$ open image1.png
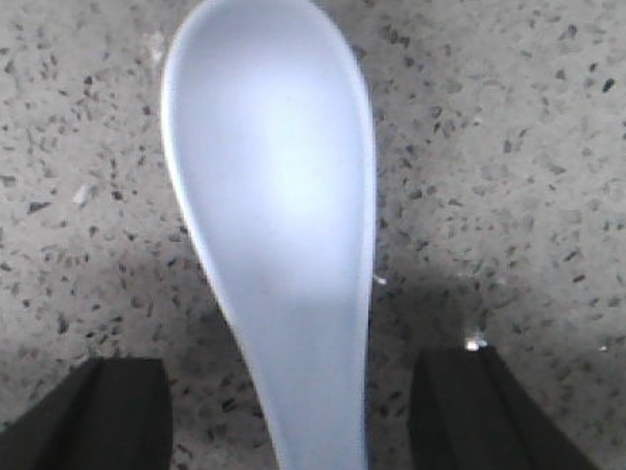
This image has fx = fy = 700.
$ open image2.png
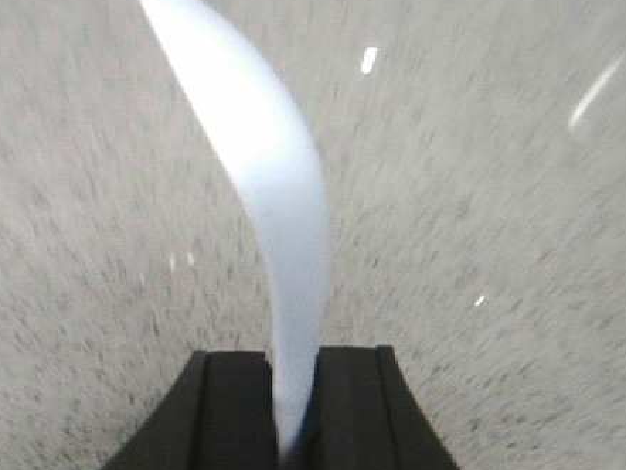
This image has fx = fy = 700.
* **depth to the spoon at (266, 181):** 10.1 cm.
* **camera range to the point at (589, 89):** 35.0 cm.
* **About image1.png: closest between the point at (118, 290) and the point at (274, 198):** The point at (274, 198).
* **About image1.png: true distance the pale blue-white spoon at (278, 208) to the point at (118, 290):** 4.3 cm.
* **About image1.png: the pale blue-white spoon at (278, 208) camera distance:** 12.3 cm.
